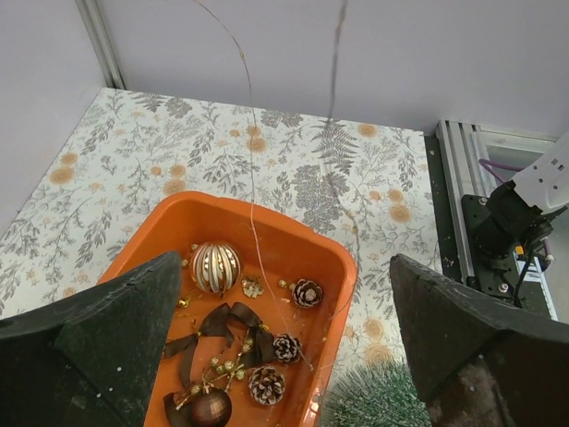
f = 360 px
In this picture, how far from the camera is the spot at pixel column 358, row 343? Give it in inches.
About 19.9 in from the camera.
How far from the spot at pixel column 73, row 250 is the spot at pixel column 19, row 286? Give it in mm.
Best guess: 84 mm.
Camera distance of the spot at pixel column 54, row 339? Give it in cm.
The spot at pixel column 54, row 339 sits about 7.0 cm away.
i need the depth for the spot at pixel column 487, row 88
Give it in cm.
It's about 72.3 cm away.
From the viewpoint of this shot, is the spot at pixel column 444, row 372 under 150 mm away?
Yes.
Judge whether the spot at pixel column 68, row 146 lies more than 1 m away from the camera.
No.
